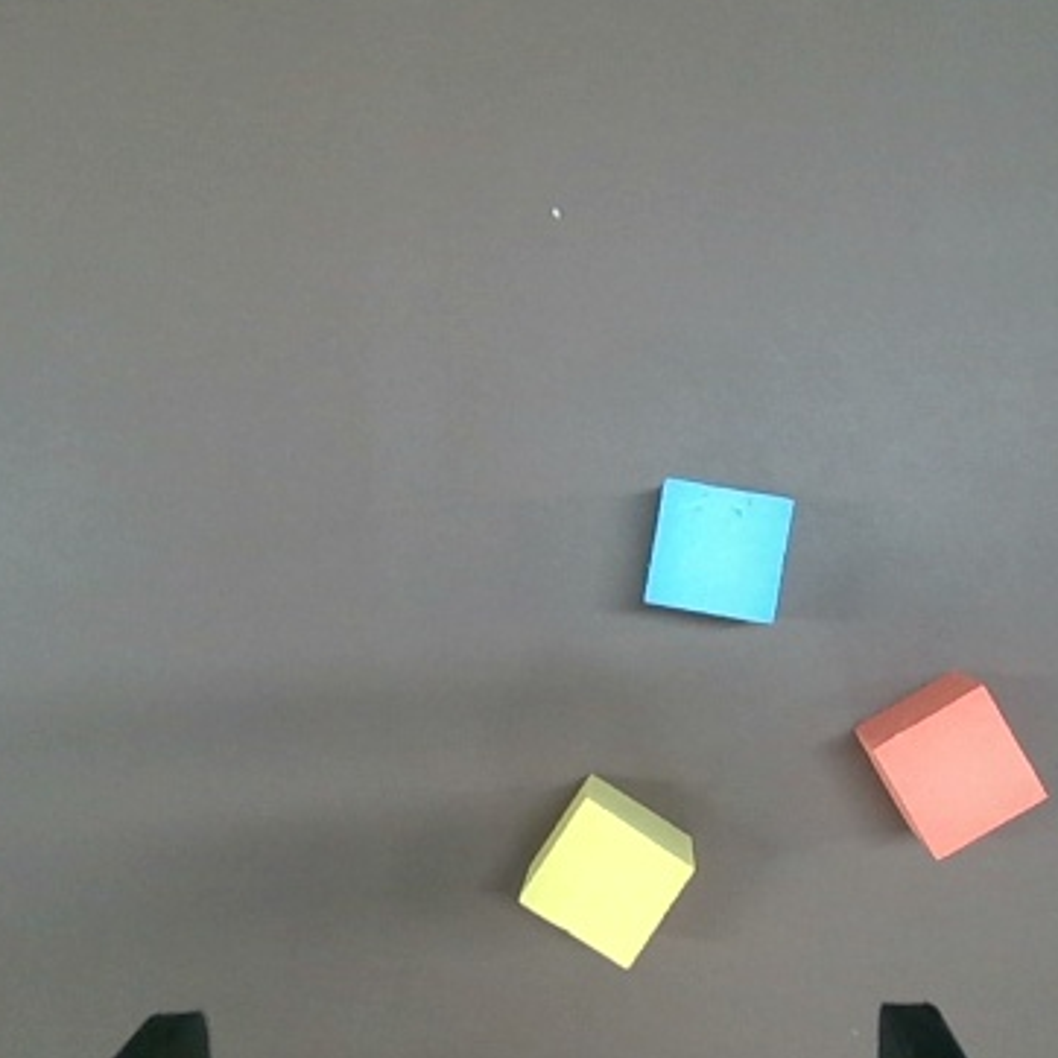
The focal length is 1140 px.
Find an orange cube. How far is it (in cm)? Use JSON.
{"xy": [954, 770], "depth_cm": 53.5}
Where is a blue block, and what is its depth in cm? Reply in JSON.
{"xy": [720, 539], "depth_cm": 52.4}
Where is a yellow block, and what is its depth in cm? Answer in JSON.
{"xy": [609, 872], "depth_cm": 53.2}
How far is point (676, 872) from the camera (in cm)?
53.1
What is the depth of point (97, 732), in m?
0.594
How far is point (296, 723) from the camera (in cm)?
59.2
